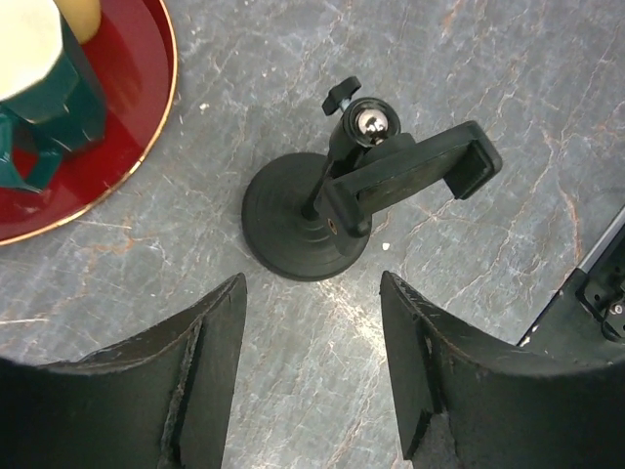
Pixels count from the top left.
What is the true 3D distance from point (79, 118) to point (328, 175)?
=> 17.9 centimetres.
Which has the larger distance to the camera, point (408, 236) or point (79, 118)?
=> Point (408, 236).
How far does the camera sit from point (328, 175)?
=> 20.3 centimetres.
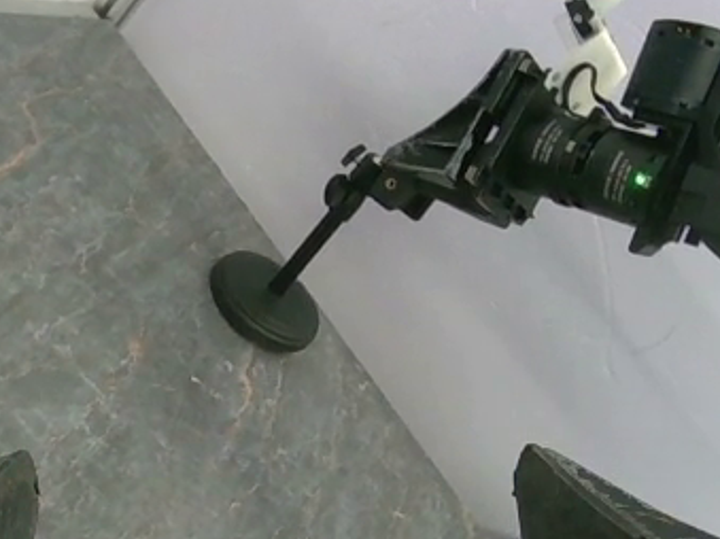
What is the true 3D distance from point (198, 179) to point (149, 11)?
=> 21.5 centimetres.
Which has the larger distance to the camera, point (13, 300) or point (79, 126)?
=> Point (79, 126).
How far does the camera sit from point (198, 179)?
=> 82.8 centimetres.
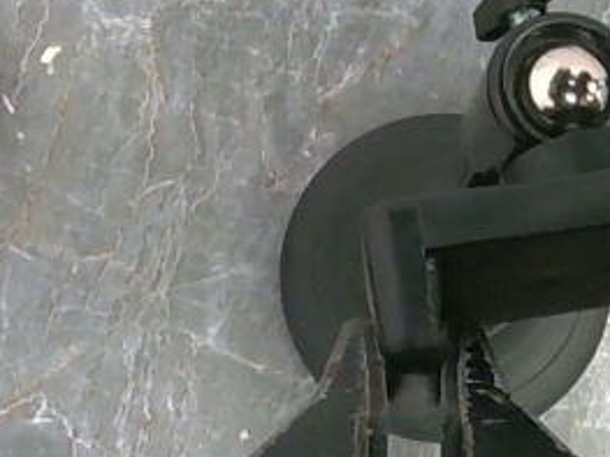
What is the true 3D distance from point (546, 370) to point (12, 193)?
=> 19.5 centimetres.
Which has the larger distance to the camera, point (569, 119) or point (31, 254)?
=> Point (31, 254).
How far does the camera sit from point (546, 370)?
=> 28.9 centimetres.
